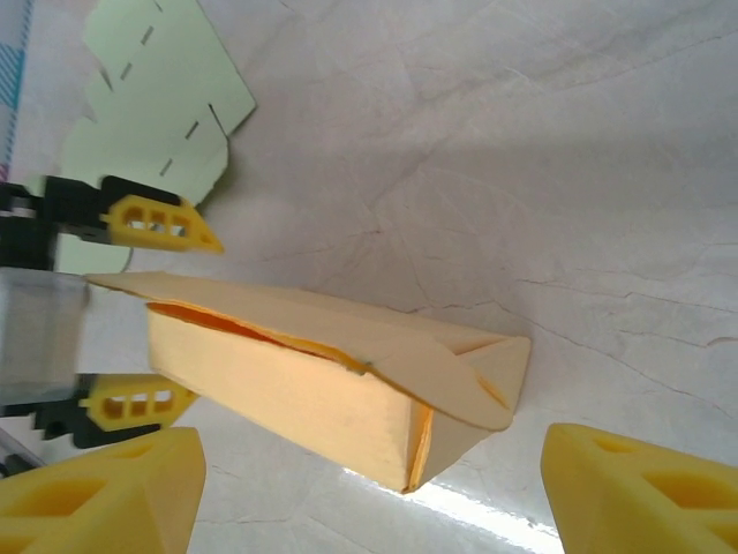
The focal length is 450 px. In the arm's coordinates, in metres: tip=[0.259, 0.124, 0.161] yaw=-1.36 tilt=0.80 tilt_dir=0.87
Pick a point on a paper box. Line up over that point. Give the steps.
Paper box: pixel (429, 383)
Spot straight below the gripper: (538, 387)
Offset right in the picture ~ 0.003 m
Offset up in the picture ~ 0.012 m
Picture right, in the arm's axes = (cos(yaw), sin(yaw)) = (cos(-1.36), sin(-1.36)) = (0.209, -0.978)
Picture up, in the arm's axes = (-sin(yaw), cos(yaw)) = (0.978, 0.209)
Move = offset right * picture right + offset up * picture up = 0.003 * (0.209, -0.978) + 0.012 * (0.978, 0.209) = (0.012, 0.000) m
New position = tip + move = (0.259, 0.124) + (0.012, 0.000) = (0.271, 0.124) m
Length of the move = sqrt(0.012**2 + 0.000**2) = 0.012 m
Lined up before moving (within 0.02 m)? 0.012 < 0.02, so yes
